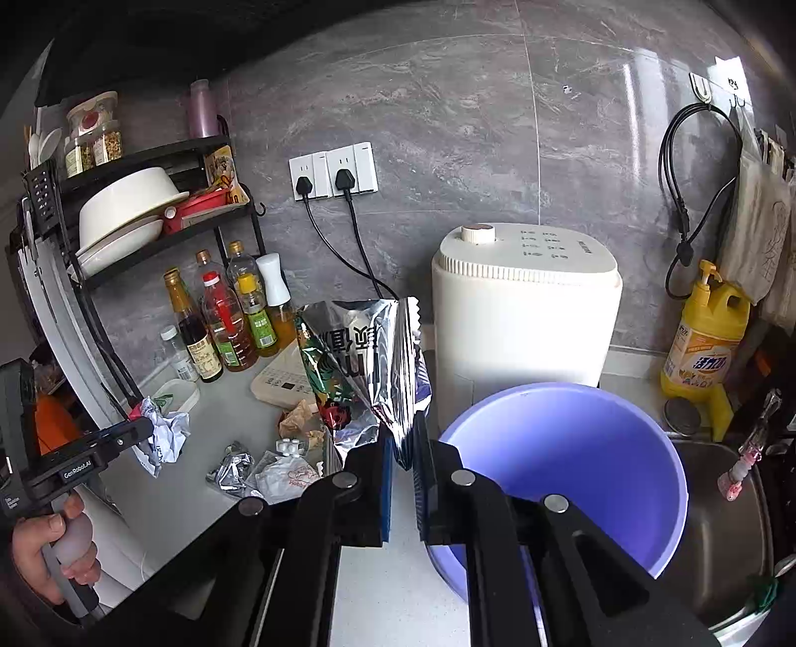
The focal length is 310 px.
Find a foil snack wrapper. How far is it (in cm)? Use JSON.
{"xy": [360, 349], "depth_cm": 12.0}
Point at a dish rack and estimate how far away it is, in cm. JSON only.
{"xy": [189, 158], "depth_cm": 48.4}
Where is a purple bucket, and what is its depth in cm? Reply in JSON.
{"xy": [576, 441], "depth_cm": 23.8}
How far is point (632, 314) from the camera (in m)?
0.402
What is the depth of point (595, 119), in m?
0.273
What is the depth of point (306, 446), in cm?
37.2
